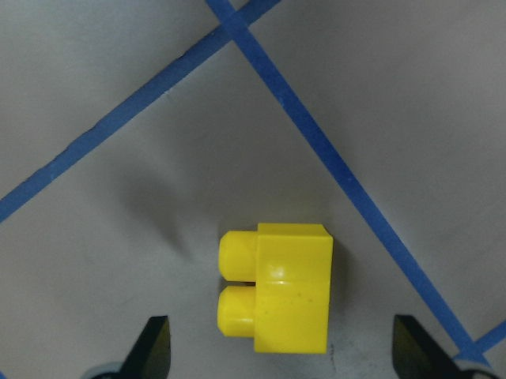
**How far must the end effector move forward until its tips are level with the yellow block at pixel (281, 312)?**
27 mm.

